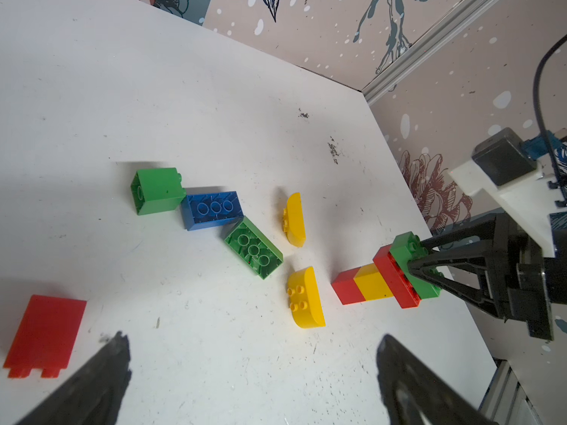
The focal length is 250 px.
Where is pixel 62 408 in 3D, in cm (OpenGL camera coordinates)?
(-5.5, -4.6, -5.8)

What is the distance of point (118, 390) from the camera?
83mm

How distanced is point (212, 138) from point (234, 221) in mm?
119

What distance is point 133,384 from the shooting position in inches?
7.43

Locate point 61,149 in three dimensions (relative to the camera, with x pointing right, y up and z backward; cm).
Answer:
(-20.6, 5.4, -20.9)

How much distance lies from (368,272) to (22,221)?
0.356 meters

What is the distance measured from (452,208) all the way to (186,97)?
688 millimetres

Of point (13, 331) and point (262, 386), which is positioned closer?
point (13, 331)

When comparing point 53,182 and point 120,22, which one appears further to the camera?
point 120,22

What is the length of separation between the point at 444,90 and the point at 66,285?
2.795 ft

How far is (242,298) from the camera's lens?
27.8 cm

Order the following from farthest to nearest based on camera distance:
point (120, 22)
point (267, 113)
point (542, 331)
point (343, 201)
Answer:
point (343, 201), point (267, 113), point (120, 22), point (542, 331)

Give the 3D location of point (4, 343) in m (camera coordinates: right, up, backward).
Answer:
(-0.185, -0.082, -0.149)

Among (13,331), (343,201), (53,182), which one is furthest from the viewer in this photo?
(343,201)

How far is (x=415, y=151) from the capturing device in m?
0.762

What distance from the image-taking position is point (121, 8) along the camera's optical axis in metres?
0.316

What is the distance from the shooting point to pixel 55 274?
0.178 m

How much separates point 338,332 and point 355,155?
373 millimetres

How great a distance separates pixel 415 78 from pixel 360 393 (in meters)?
0.747

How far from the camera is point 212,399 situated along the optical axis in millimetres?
223

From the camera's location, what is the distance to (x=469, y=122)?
669 mm

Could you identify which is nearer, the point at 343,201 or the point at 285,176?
the point at 285,176

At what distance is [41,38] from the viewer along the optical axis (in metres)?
0.231
